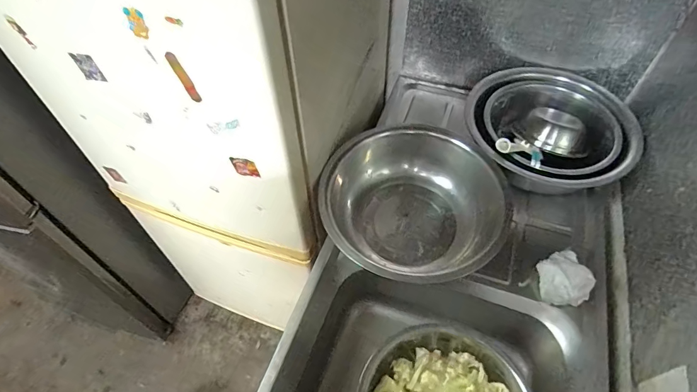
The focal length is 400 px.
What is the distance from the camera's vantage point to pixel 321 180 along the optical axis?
730mm

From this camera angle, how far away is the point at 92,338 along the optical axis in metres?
1.475

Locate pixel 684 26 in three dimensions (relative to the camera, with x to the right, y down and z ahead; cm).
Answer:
(64.9, -32.7, 76.5)

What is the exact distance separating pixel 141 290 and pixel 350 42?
1188 mm

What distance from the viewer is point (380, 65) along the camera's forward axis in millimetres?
952

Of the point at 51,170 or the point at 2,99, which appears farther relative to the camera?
the point at 51,170

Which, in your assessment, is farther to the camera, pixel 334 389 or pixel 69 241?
pixel 69 241

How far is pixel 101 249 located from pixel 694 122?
1541 mm

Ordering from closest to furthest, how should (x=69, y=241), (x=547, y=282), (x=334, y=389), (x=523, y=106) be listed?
(x=547, y=282), (x=334, y=389), (x=523, y=106), (x=69, y=241)

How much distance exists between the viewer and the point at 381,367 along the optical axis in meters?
0.581

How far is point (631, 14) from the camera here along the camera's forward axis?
2.606ft

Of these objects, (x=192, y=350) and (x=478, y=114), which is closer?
(x=478, y=114)

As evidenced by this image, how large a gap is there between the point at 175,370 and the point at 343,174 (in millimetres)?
1109

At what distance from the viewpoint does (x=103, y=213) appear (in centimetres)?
122.9

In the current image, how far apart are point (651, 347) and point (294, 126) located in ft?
2.033

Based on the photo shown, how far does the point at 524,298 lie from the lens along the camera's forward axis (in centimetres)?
70.7

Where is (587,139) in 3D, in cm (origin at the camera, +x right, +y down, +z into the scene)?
(52.6, -12.4, 87.1)

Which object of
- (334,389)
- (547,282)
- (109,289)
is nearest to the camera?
(547,282)

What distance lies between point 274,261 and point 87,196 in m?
0.574

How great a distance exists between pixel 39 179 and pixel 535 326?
121.5cm

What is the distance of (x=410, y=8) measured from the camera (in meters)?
0.929

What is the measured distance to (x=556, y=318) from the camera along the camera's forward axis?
0.676 m

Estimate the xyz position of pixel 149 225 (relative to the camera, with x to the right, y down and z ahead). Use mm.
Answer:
(-543, 81, 1079)
